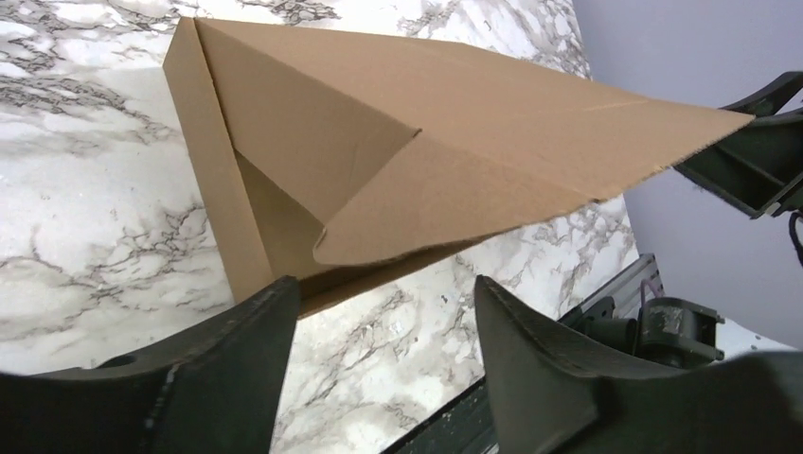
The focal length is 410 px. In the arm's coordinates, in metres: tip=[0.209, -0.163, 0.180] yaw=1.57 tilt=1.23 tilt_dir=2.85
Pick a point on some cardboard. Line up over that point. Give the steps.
Cardboard: at (405, 169)
Spot straight below the gripper: (231, 308)
Offset right in the picture ≈ -0.021 m (as if seen from straight overhead; perspective puts the point's pixel right of the landing spot)
Offset up in the picture ≈ 0.027 m
Picture right, in the arm's axes = (cos(yaw), sin(yaw)) = (cos(1.57), sin(1.57)) = (0.001, 1.000)
Picture up, in the arm's axes = (-sin(yaw), cos(yaw)) = (-1.000, 0.001)
Move = offset right × picture right + offset up × picture up = -0.021 × (0.001, 1.000) + 0.027 × (-1.000, 0.001) = (-0.027, -0.021) m
Target = tip + move = (0.209, -0.163) + (-0.027, -0.021) = (0.182, -0.184) m
Length of the move = √((-0.027)² + (-0.021)²) = 0.034 m
Lined up before the move (within 0.02 m)? 0.034 ≥ 0.02, so no
